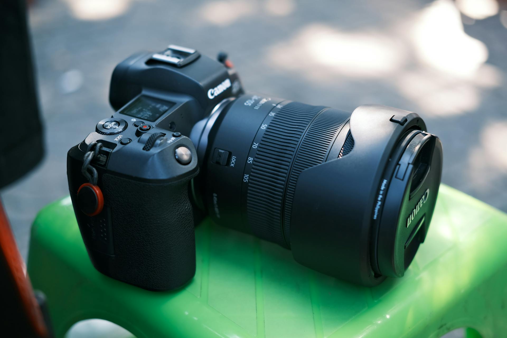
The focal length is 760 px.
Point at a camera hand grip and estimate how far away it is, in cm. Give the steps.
Location: (149, 233)
Edge pixels: (139, 181), (159, 289)
Apparent span = sqrt((159 - 139)^2 + (289 - 181)^2) = 110 px
Physical span ≈ 6.2 cm
Distance from the camera = focal length * physical span / apparent span = 760 * 6.2 / 110 = 42.8 cm
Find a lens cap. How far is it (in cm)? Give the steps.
Location: (407, 201)
Edge pixels: (388, 275), (425, 131)
Apparent span = sqrt((425 - 388)^2 + (275 - 131)^2) = 149 px
Physical span ≈ 8.3 cm
Distance from the camera = focal length * physical span / apparent span = 760 * 8.3 / 149 = 42.3 cm
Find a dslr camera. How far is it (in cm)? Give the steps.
Location: (247, 174)
Edge pixels: (67, 158), (437, 191)
Apparent span = sqrt((437 - 67)^2 + (191 - 158)^2) = 371 px
Physical span ≈ 21.3 cm
Distance from the camera = focal length * physical span / apparent span = 760 * 21.3 / 371 = 43.6 cm
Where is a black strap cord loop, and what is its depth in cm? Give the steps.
Location: (88, 160)
Edge pixels: (89, 182), (93, 142)
Apparent span = sqrt((93 - 89)^2 + (182 - 142)^2) = 40 px
Physical span ≈ 2.2 cm
Distance from the camera = focal length * physical span / apparent span = 760 * 2.2 / 40 = 41.8 cm
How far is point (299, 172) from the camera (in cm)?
43.8
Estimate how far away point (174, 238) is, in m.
0.432
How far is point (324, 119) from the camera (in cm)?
45.3
